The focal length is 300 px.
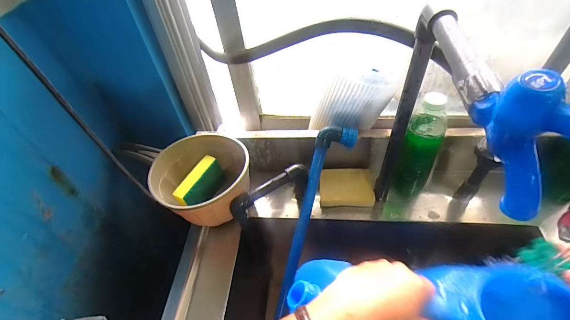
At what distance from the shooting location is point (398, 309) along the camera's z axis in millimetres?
287

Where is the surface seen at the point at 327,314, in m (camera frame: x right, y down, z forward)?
(0.040, 0.145, 0.281)

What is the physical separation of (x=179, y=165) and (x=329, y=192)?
0.30 meters

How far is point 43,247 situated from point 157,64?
34.3 centimetres

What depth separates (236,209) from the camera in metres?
0.52

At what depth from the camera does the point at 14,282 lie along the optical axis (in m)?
0.42

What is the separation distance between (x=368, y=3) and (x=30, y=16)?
0.53m

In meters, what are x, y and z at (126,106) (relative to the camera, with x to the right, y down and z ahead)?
(-0.314, -0.106, 0.589)

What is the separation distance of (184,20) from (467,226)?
66.2cm

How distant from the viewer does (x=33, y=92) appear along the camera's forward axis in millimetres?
434

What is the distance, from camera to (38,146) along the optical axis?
1.446 feet

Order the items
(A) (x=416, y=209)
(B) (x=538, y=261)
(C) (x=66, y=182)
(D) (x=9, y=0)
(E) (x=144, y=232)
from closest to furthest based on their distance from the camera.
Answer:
(B) (x=538, y=261) → (D) (x=9, y=0) → (C) (x=66, y=182) → (A) (x=416, y=209) → (E) (x=144, y=232)

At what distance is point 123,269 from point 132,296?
0.06 metres

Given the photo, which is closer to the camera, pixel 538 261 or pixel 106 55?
pixel 538 261

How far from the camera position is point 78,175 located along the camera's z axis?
1.655ft

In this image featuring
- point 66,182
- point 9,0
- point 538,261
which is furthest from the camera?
point 66,182

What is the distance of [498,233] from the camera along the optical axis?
1.781 feet

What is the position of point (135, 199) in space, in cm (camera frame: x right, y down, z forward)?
(-31.1, 8.2, 62.0)

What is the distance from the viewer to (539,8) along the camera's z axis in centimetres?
47.7

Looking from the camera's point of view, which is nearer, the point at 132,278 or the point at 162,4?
the point at 162,4

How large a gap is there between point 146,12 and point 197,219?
0.35 meters

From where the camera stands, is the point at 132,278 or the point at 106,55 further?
the point at 132,278

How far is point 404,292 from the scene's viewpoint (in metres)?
0.29
